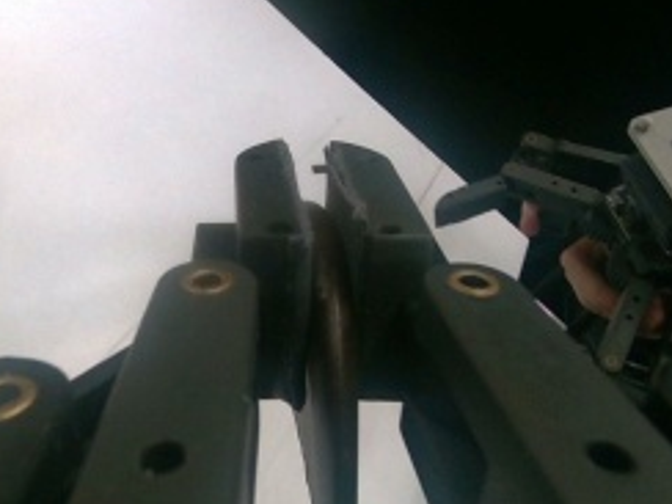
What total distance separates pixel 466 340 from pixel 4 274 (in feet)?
0.796

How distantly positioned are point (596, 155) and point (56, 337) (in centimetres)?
28.5

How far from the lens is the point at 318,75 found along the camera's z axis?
1.670ft

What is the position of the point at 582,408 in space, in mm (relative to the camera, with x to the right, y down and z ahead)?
(24, 16, 62)

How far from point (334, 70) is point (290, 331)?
473 millimetres

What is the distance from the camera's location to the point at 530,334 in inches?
2.86

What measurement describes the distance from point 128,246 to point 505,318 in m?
0.258

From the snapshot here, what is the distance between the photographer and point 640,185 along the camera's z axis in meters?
0.303

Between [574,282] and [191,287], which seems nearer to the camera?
[191,287]

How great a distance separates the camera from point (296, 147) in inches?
17.09

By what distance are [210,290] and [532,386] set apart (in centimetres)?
4.1

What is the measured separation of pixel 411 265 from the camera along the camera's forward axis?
0.290 ft

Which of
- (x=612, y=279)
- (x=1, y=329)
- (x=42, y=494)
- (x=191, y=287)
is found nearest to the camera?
(x=42, y=494)

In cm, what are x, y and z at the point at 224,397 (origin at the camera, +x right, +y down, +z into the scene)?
(-1.2, 1.5, 6.1)

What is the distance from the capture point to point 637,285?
29.9 centimetres

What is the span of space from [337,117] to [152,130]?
0.180m

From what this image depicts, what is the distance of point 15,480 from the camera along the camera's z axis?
0.050 meters

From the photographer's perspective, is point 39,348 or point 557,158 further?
point 557,158

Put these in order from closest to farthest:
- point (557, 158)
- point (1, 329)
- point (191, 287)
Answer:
1. point (191, 287)
2. point (1, 329)
3. point (557, 158)

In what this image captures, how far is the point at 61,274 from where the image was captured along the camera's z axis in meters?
0.268

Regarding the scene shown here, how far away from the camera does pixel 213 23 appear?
0.456m

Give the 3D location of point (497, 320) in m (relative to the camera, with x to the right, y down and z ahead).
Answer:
(0.019, 0.008, 0.075)

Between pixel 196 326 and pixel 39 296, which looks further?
pixel 39 296
